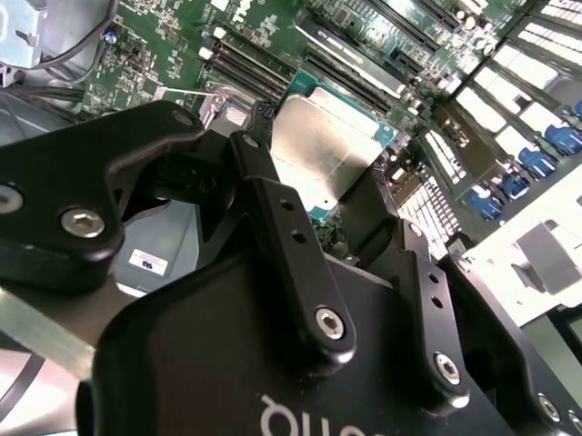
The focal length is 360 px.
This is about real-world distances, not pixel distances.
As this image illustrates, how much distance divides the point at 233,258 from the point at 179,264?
10.34 inches

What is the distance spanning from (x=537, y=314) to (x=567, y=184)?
1.460 ft

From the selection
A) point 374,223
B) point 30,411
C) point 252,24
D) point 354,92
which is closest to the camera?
point 374,223

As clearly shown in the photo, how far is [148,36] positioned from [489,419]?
0.337 m

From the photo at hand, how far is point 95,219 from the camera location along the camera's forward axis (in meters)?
0.064

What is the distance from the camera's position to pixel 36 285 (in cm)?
6.0

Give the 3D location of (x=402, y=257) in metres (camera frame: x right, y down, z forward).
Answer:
(0.035, 0.013, 0.111)

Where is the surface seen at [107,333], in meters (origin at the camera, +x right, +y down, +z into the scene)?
(-0.030, 0.019, 0.058)

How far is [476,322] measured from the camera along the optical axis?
11.0cm

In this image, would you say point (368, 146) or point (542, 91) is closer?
point (368, 146)

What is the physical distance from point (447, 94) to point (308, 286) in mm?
314

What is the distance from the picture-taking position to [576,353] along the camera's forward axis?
4.304 ft

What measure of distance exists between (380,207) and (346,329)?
0.257 ft

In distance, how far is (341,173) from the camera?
0.155 m

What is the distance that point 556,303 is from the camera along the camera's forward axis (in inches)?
20.98

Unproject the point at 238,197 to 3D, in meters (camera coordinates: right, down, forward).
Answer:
(-0.014, -0.005, 0.099)

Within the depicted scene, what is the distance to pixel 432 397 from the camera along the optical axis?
0.070 meters

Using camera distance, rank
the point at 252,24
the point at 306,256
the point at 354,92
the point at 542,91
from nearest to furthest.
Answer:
1. the point at 306,256
2. the point at 542,91
3. the point at 252,24
4. the point at 354,92

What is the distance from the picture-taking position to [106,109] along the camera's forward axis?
13.34 inches

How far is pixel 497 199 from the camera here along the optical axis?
0.252 metres

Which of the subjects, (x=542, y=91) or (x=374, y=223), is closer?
(x=374, y=223)

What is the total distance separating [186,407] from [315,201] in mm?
122

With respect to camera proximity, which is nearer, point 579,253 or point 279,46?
point 279,46
